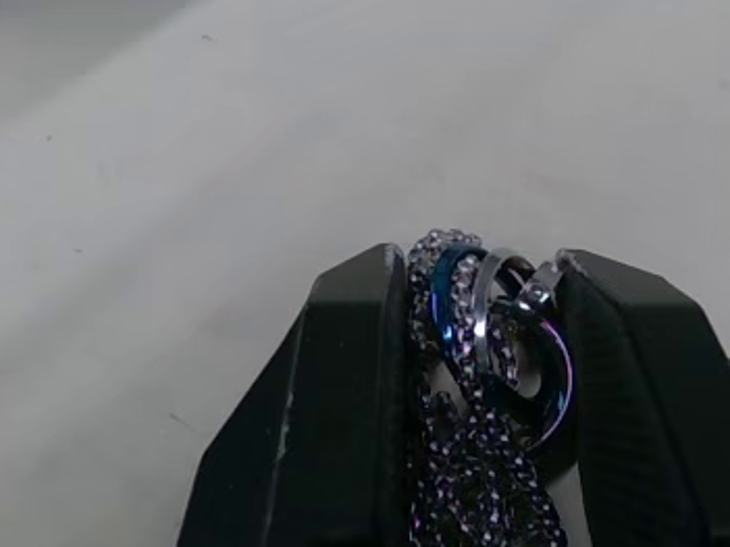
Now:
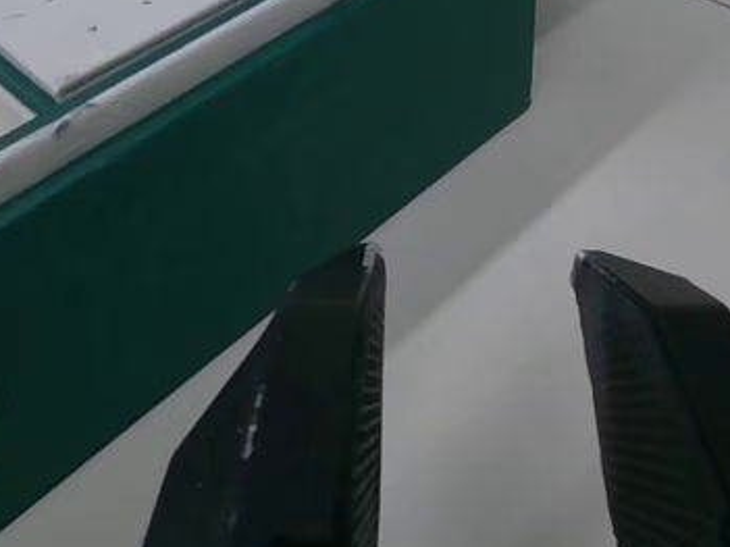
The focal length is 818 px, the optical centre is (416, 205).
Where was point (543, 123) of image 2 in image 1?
out of view
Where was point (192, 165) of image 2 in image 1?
out of view
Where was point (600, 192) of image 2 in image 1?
out of view
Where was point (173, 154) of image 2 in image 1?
out of view
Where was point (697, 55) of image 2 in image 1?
out of view
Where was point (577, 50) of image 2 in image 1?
out of view
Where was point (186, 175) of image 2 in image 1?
out of view
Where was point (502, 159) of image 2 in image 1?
out of view
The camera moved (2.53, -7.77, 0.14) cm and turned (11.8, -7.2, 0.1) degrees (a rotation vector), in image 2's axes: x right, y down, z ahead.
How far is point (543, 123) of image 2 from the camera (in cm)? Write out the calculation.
Same point in image 1: out of view, so can't triangulate
Depth by eye ≈ 20.7 cm
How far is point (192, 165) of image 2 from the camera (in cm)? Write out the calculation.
Same point in image 1: out of view, so can't triangulate
Depth by eye ≈ 13.5 cm
